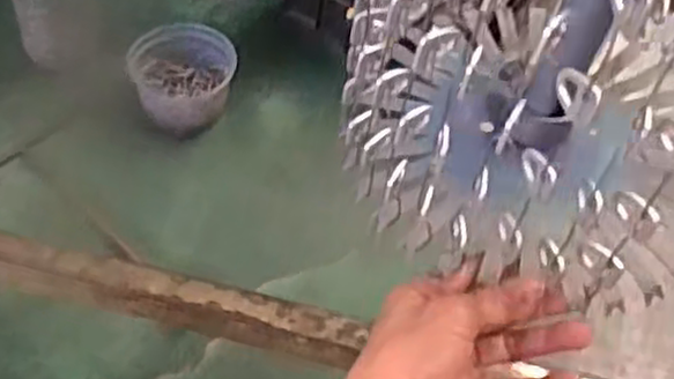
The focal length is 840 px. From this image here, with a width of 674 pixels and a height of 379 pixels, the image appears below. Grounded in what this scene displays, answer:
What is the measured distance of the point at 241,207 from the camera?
2.751 ft

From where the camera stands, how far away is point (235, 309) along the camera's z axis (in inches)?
23.95

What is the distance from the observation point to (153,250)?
0.801 metres

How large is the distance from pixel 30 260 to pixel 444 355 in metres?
0.356

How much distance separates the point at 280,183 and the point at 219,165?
7.8 cm

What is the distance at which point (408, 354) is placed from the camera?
1.313 ft

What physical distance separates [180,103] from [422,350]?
1.824 ft

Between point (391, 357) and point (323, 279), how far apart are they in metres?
0.385

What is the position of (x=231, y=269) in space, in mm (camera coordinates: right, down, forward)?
(-99, 75, 785)

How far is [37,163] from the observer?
0.901 m

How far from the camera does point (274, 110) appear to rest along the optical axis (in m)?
0.927

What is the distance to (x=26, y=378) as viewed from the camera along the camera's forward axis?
2.348ft

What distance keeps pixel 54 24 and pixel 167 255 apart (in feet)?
1.126

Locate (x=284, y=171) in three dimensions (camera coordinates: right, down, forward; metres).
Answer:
(-0.055, -0.018, 0.865)

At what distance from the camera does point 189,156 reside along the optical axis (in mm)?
903

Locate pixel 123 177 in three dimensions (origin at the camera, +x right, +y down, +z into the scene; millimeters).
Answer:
(-231, -13, 885)

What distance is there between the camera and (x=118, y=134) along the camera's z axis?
944 mm
